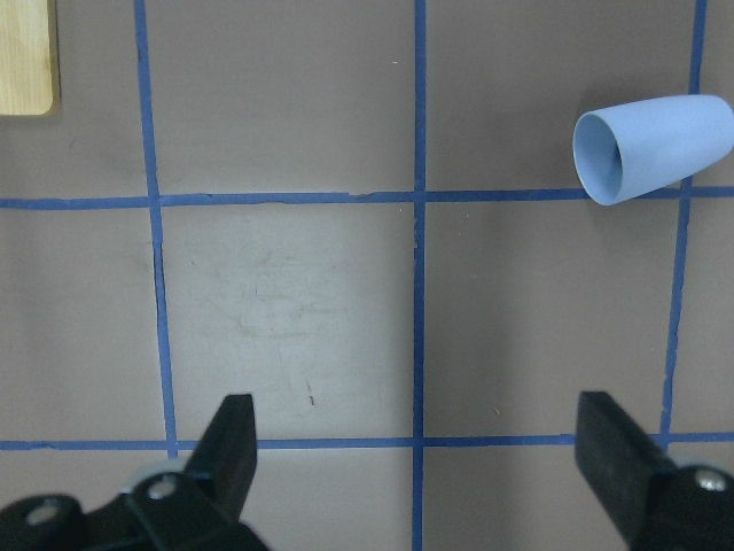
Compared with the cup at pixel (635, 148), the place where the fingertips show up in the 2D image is lower.
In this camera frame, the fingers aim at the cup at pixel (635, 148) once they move up.
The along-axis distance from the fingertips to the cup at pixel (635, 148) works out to 270 mm.
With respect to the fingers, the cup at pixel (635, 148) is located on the right.
